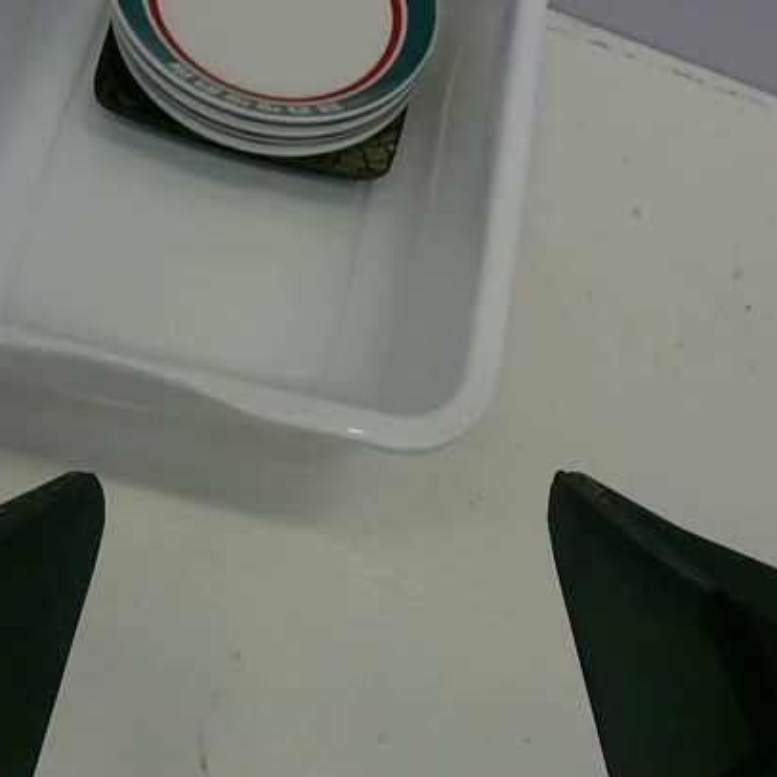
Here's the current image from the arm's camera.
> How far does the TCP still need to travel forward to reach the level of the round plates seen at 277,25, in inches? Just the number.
15.1
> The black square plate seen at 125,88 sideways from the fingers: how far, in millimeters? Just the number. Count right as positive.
-128
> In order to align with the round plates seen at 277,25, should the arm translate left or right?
left
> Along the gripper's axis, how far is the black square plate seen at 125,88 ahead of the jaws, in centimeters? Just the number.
33.9
